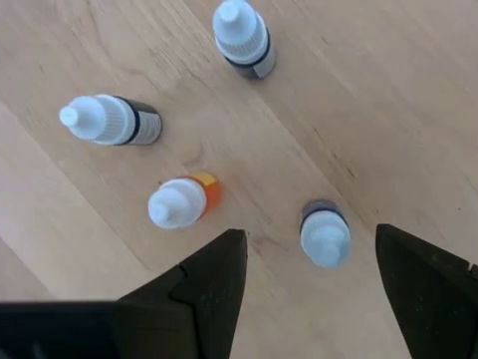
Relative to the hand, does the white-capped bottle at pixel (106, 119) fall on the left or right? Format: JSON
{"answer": "left"}
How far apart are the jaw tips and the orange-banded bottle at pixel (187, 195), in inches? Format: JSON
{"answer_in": 1.7}
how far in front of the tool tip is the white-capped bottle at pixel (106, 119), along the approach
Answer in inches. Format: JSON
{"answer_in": 0.4}
